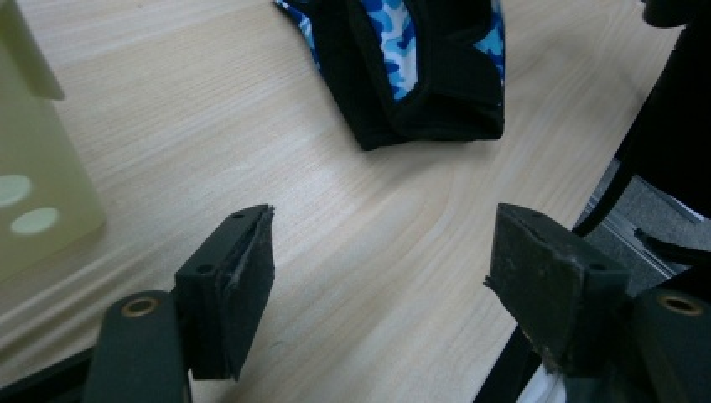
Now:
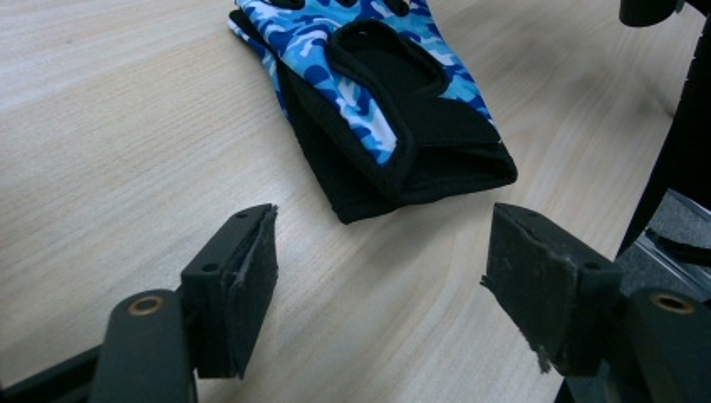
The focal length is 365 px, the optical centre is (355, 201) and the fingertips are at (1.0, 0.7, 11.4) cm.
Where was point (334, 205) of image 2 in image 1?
[357, 135]
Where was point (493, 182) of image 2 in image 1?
[480, 134]
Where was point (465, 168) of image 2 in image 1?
[463, 119]
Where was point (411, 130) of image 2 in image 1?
[432, 75]
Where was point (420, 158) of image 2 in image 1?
[428, 102]
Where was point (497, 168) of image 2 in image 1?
[486, 124]
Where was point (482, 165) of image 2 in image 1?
[475, 119]
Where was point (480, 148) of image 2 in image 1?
[481, 105]
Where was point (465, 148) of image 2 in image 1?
[468, 103]
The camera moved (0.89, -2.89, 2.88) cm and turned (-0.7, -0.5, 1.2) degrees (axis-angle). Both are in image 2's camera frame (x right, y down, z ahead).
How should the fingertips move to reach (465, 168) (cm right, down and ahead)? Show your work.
Same point in image 1: (463, 119)
Lens distortion: small
Corrected for the turn = (463, 119) rotated by (0.7, 0.5, -1.2) degrees = (465, 112)
Parallax in y = 112 − 168 = -56 px
Pixels from centre = 112 − 201 = -89 px
Depth = (focal length × move down − pixels from centre × move ahead) / parallax = (365 × (-2.89) − (-89) × 2.88) / (-56) = (-1054.85 − (-256.32)) / (-56) = -798.53 / (-56) = 14.3 cm
Right of the camera = (x − centre x) × depth / focal length = (465 − 355) × 14.3 / 365 = 4.3 cm
Down from the camera = (y − centre y) × depth / focal length = (168 − 201) × 14.3 / 365 = -1.3 cm
From the fingertips = (right, down, depth) − fingertips = (4.3, -1.3, 14.3) − (1.0, 0.7, 11.4) = (3.3, -2.0, 2.9) cm
Would closing now pinch that exact spot? no
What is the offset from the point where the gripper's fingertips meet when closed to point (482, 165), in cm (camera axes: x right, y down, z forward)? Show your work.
Same point in image 1: (475, 119)
Lens distortion: small
Corrected for the turn = (475, 119) rotated by (0.7, 0.5, -1.2) degrees = (477, 112)
Parallax in y = 112 − 165 = -53 px
Pixels from centre = 112 − 201 = -89 px
Depth = (focal length × move down − pixels from centre × move ahead) / parallax = (365 × (-2.89) − (-89) × 2.88) / (-53) = (-1054.85 − (-256.32)) / (-53) = -798.53 / (-53) = 15.1 cm
Right of the camera = (x − centre x) × depth / focal length = (482 − 355) × 15.1 / 365 = 5.3 cm
Down from the camera = (y − centre y) × depth / focal length = (165 − 201) × 15.1 / 365 = -1.5 cm
From the fingertips = (right, down, depth) − fingertips = (5.3, -1.5, 15.1) − (1.0, 0.7, 11.4) = (4.3, -2.2, 3.7) cm
Would closing now pinch that exact spot? no
